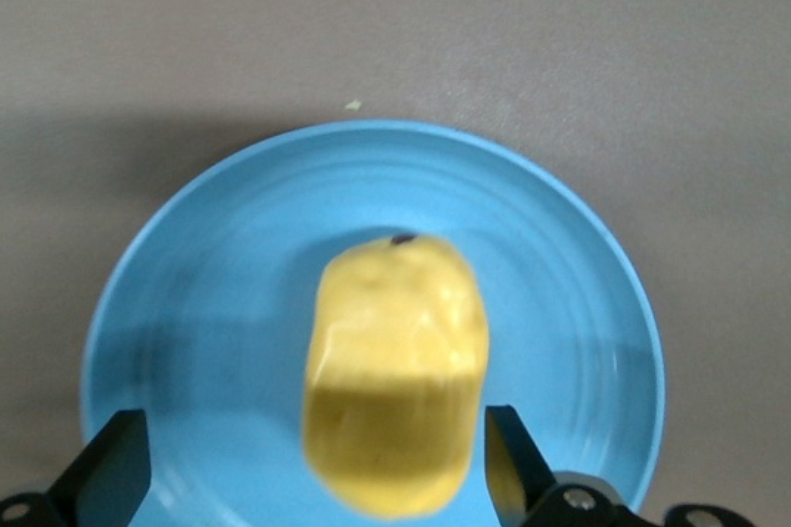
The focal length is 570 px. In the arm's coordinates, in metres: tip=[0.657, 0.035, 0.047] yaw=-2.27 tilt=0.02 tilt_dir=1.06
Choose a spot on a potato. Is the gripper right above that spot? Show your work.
Potato: pixel (396, 374)
Where the gripper would land: (319, 407)
Gap right in the picture ≈ 0.023 m
Gap up in the picture ≈ 0.011 m
Picture right, in the arm's axes = (cos(yaw), sin(yaw)) = (cos(-2.27), sin(-2.27)) = (-0.644, -0.765)
Picture up, in the arm's axes = (-sin(yaw), cos(yaw)) = (0.765, -0.644)
Move = gap right × picture right + gap up × picture up = 0.023 × (-0.644, -0.765) + 0.011 × (0.765, -0.644) = (-0.006, -0.025) m
Goal = tip + move = (0.657, 0.035) + (-0.006, -0.025) = (0.651, 0.010) m
Distance to move = √((-0.006)² + (-0.025)²) = 0.026 m
Lined up (within 0.02 m)? 0.026 ≥ 0.02, so no
